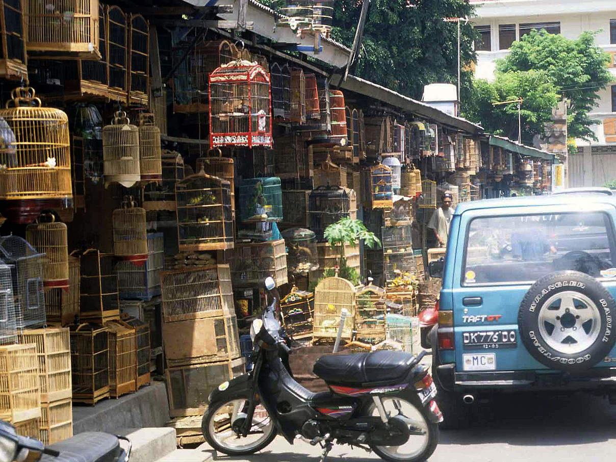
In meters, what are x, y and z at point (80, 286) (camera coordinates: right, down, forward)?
(-1.96, 0.48, 7.68)

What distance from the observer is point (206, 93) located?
28.7 feet

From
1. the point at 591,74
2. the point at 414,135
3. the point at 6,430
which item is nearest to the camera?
the point at 6,430

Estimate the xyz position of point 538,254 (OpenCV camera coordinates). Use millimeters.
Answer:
(1965, 202, 7582)

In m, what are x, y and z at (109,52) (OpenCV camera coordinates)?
(-1.56, -1.40, 7.00)

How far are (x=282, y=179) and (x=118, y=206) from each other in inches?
170

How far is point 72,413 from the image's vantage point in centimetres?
699

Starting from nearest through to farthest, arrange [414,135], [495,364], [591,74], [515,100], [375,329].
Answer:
1. [495,364]
2. [375,329]
3. [414,135]
4. [515,100]
5. [591,74]

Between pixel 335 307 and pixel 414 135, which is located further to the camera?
pixel 414 135

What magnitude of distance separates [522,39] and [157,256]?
148 ft

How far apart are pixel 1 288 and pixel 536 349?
3995 millimetres

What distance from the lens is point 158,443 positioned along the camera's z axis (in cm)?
693

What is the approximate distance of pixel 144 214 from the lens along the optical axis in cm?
800

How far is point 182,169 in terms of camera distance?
8805mm

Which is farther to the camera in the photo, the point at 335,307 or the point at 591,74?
the point at 591,74

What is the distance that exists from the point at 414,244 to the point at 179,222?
11303 mm

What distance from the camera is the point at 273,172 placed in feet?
38.3

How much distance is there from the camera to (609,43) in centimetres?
5575

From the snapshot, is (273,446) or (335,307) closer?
(273,446)

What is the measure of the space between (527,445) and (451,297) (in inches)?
53.6

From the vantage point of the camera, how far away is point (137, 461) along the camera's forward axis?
21.3 ft

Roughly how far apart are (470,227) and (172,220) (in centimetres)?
338

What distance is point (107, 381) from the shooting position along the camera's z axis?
7.59m
